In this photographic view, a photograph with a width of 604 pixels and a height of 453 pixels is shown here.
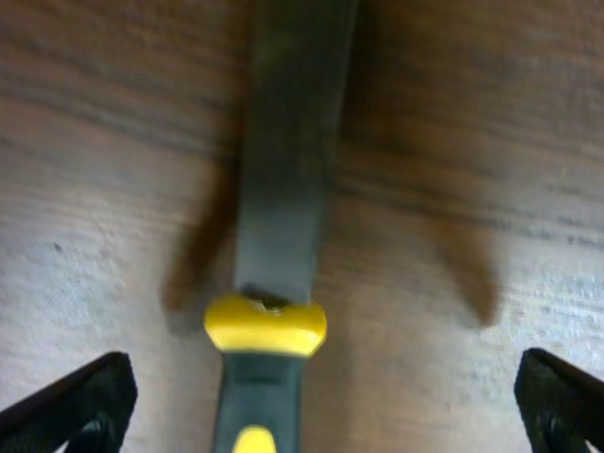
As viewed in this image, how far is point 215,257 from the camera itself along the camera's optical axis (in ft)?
0.323

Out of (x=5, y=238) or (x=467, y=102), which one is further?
(x=5, y=238)

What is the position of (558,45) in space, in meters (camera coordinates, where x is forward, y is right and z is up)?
(0.072, 0.048, 0.034)

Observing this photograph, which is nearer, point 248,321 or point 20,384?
point 248,321

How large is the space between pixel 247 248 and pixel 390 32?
50 mm

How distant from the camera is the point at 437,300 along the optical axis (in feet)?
0.325

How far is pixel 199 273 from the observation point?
101mm

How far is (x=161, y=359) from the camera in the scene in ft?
0.375

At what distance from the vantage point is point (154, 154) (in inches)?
3.47

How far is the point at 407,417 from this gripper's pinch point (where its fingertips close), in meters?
0.041

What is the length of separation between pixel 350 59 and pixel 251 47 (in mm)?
19

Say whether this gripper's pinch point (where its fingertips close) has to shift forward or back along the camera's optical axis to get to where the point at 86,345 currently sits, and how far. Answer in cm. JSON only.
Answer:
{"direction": "forward", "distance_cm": 1.9}

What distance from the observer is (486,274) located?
0.095 m

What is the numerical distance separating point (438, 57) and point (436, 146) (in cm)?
1.7

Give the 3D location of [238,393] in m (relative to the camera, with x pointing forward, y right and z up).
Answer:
(0.092, -0.014, -0.037)

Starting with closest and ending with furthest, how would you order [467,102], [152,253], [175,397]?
[467,102]
[152,253]
[175,397]

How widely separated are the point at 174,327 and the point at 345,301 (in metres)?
0.046

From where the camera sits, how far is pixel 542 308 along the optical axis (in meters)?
0.098

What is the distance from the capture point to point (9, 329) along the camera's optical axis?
0.113m

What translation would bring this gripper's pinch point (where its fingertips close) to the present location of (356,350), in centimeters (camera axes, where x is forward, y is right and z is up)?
(1.3, 0.9, 0.1)

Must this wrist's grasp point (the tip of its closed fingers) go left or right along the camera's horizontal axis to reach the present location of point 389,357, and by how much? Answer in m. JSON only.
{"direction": "right", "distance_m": 0.018}

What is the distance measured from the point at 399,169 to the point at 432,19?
29 mm

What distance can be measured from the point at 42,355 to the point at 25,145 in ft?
0.200

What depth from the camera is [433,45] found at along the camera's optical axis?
0.074 metres

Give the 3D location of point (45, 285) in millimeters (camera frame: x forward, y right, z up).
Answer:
(106, -64, -15)

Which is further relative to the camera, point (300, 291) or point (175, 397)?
point (175, 397)

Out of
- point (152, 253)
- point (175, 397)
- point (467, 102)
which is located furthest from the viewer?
point (175, 397)
